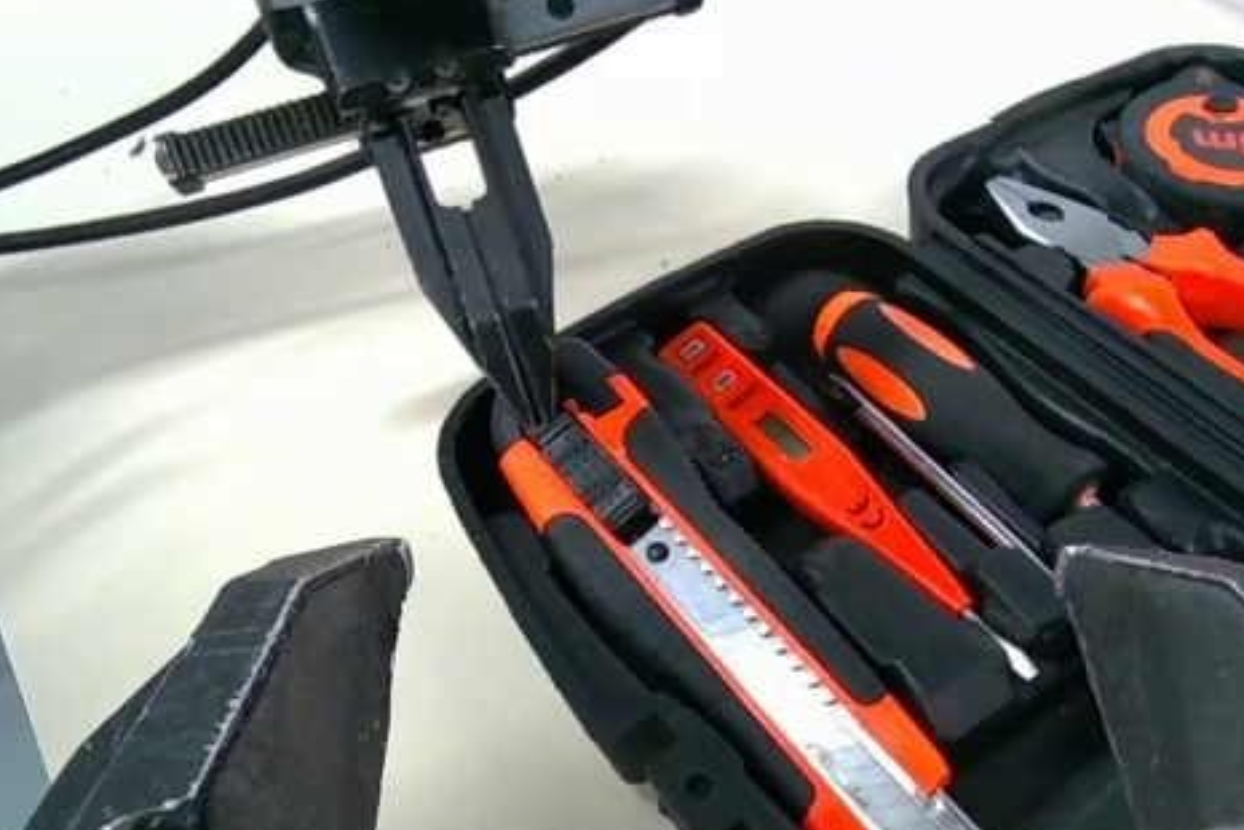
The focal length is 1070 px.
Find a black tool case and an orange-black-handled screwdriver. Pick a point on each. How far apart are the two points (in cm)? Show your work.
Black tool case: at (1210, 475), depth ≈ 22.5 cm
Orange-black-handled screwdriver: at (902, 362), depth ≈ 25.4 cm
Difference across the image ≈ 6.6 cm
Depth difference = 25.4 - 22.5 = 2.9 cm
Straight-line distance = sqrt(difference across the image^2 + depth difference^2) = sqrt(6.6^2 + 2.9^2) = 7.2 cm
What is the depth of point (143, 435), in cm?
29.3
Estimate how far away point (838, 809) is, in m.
0.190
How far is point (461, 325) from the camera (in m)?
0.229
